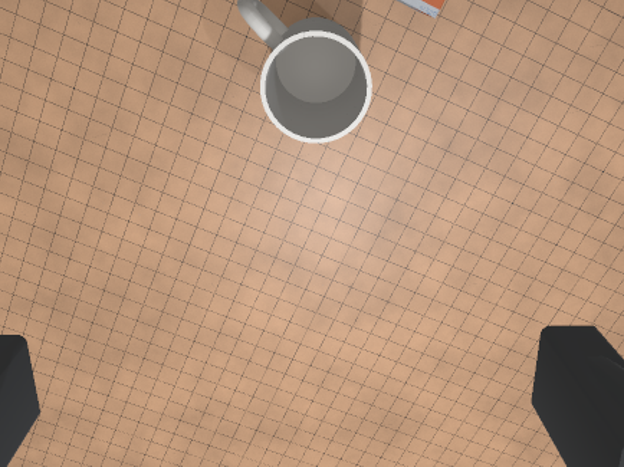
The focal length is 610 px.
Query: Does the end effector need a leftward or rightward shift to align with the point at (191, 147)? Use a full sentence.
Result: To reach the point at (191, 147), the hand has to go left.
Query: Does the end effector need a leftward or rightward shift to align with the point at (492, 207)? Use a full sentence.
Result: To reach the point at (492, 207), the hand has to go right.
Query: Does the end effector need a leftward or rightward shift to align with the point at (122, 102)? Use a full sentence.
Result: To reach the point at (122, 102), the hand has to go left.
